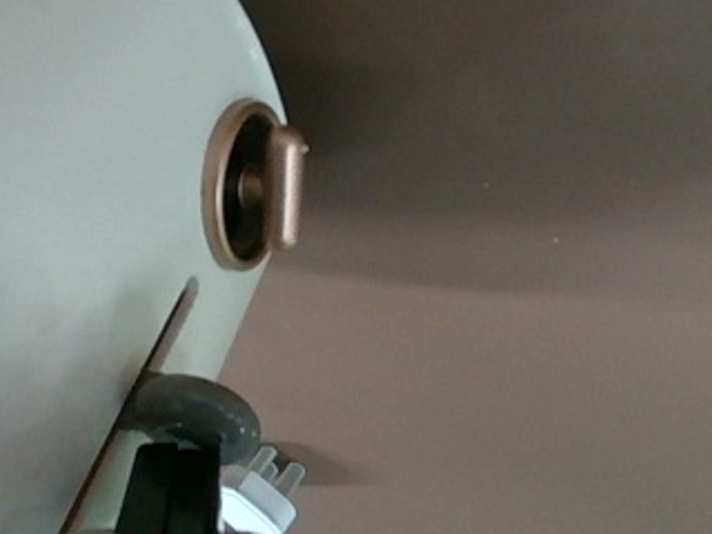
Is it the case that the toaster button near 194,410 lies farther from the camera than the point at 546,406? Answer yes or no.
No.
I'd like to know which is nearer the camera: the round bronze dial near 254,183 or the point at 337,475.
The round bronze dial near 254,183.
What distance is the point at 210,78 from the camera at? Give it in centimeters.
17.9 centimeters.
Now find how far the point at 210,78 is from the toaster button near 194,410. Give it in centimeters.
7.1 centimeters.
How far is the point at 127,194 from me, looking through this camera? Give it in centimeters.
15.7 centimeters.
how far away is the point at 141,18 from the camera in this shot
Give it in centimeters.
16.5 centimeters.
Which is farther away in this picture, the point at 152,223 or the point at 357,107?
The point at 357,107.
